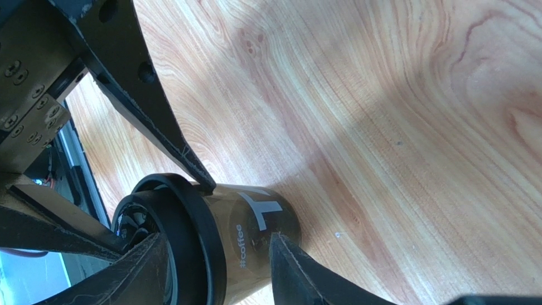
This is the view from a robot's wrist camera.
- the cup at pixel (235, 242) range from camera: 17.5 cm
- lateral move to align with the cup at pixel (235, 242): right by 0.9 cm
